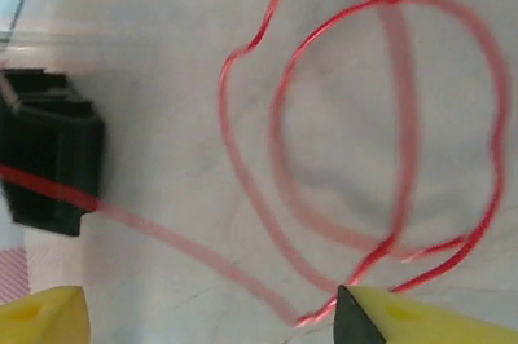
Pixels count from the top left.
> Advance the TCP 720 millimetres along its approach direction: would it remain short of the black block at (70, 128)? (yes/no)
no
> The black block at (70, 128): left or right of the hand?
left
